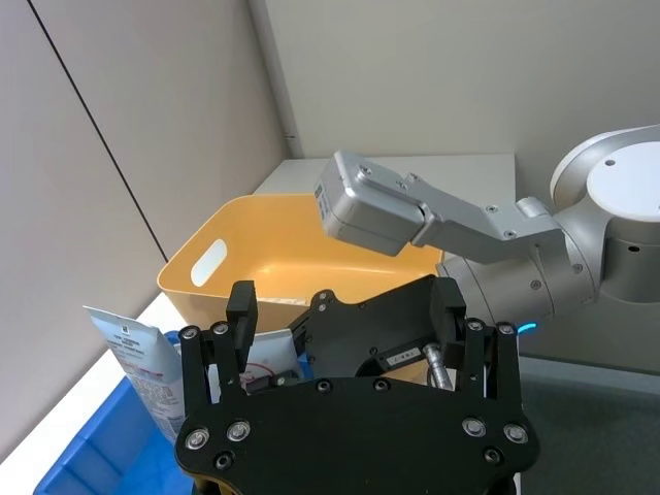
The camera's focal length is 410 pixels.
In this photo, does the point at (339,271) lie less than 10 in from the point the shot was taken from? no
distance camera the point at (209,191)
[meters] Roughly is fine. 0.74 m
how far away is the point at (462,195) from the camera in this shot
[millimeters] 723 mm
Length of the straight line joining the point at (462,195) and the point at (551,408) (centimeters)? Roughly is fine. 77 cm
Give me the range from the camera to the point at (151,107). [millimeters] 592 mm
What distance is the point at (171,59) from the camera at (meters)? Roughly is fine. 0.62 m
